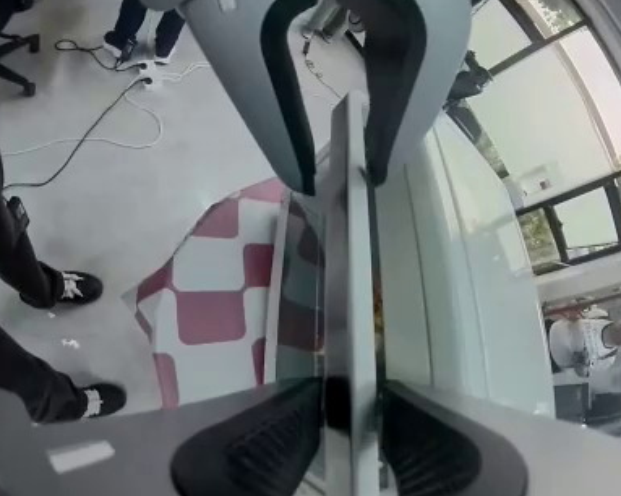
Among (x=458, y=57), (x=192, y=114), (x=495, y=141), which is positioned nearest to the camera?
(x=458, y=57)

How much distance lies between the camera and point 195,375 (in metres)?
0.25

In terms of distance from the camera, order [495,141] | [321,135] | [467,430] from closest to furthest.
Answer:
1. [467,430]
2. [321,135]
3. [495,141]

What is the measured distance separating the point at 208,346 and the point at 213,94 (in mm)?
1527

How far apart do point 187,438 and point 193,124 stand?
4.799 ft

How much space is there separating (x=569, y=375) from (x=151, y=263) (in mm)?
4312

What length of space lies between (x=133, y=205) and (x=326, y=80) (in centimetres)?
198.3

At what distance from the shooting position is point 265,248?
0.36m

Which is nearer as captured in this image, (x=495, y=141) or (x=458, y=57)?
(x=458, y=57)

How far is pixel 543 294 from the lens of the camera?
2.20 meters

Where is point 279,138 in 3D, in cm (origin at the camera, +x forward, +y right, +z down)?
(9.9, -1.4, -4.6)

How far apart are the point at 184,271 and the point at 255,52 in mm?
273

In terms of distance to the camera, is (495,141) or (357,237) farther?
(495,141)

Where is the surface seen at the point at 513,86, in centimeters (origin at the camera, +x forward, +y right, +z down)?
(186.9, 218.7, -188.2)

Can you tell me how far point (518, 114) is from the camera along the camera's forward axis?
1.95 meters

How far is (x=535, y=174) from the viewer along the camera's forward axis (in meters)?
1.85

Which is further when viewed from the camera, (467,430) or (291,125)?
(291,125)

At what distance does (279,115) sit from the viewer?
92mm

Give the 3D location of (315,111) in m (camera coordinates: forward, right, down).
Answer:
(1.799, 0.012, -1.082)

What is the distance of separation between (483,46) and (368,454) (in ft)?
11.80

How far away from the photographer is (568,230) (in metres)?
2.00

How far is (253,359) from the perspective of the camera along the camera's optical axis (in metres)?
0.29

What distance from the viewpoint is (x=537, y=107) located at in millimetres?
1771
